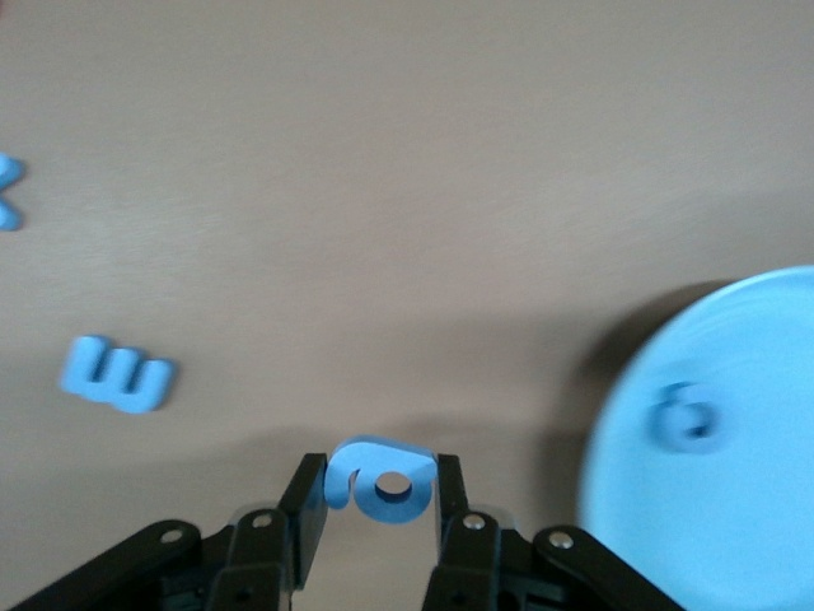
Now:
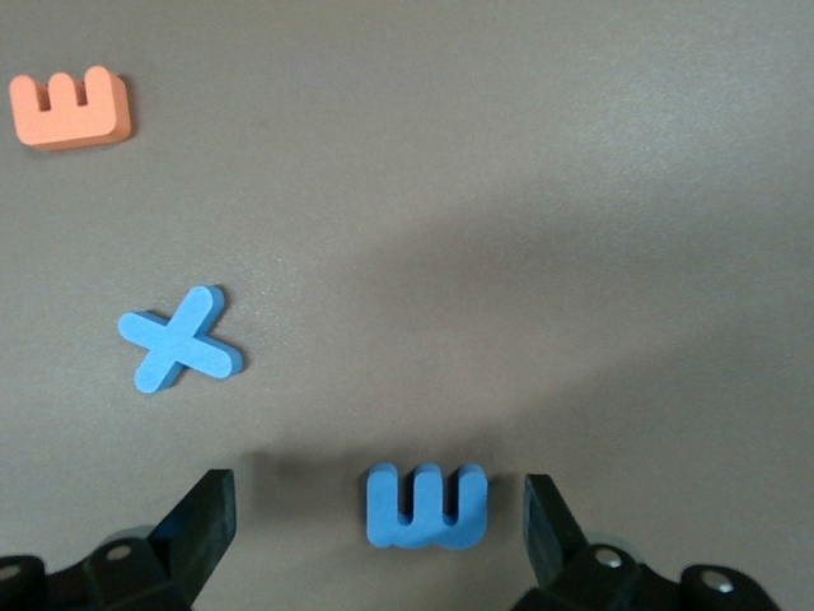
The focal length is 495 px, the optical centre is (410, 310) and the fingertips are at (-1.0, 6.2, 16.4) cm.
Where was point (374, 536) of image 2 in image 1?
[64, 382]
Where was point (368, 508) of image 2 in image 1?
[66, 362]
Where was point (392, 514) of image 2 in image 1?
[82, 372]
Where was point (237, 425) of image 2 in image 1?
out of view
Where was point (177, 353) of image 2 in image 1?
out of view
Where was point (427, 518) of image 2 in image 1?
[109, 382]
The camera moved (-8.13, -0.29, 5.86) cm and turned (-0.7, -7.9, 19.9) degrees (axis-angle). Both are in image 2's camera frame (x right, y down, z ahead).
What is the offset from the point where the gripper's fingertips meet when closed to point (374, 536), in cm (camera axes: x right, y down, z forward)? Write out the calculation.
Same point in image 1: (64, 382)
Lens distortion: small
Without the rotation = (64, 382) rotated by (0.7, 7.9, -19.9) degrees = (196, 464)
Disparity in x = 196 − 374 = -178 px
Pixels from centre = 196 − 410 = -214 px
Depth = (focal length × move right − pixels from centre × move ahead) / disparity = (495 × (-8.13) − (-214) × 5.86) / (-178) = (-4024.35 − (-1254.04)) / (-178) = -2770.31 / (-178) = 15.6 cm
Right of the camera = (x − centre x) × depth / focal length = (374 − 410) × 15.6 / 495 = -1.1 cm
Down from the camera = (y − centre y) × depth / focal length = (536 − 310) × 15.6 / 495 = 7.1 cm
Offset = (right, down, depth) − fingertips = (-1.1, 7.1, 15.6) − (-1.0, 6.2, 16.4) = (-0.1, 0.9, -0.8) cm
Between the fingers? yes
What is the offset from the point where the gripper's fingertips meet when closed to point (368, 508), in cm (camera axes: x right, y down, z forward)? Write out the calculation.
Same point in image 1: (66, 362)
Lens distortion: small
Without the rotation = (66, 362) rotated by (0.7, 7.9, -19.9) degrees = (191, 446)
Disparity in x = 191 − 368 = -177 px
Pixels from centre = 191 − 410 = -219 px
Depth = (focal length × move right − pixels from centre × move ahead) / disparity = (495 × (-8.13) − (-219) × 5.86) / (-177) = (-4024.35 − (-1283.34)) / (-177) = -2741.01 / (-177) = 15.5 cm
Right of the camera = (x − centre x) × depth / focal length = (368 − 410) × 15.5 / 495 = -1.3 cm
Down from the camera = (y − centre y) × depth / focal length = (508 − 310) × 15.5 / 495 = 6.2 cm
Offset = (right, down, depth) − fingertips = (-1.3, 6.2, 15.5) − (-1.0, 6.2, 16.4) = (-0.3, 0.0, -0.9) cm
Between the fingers? yes
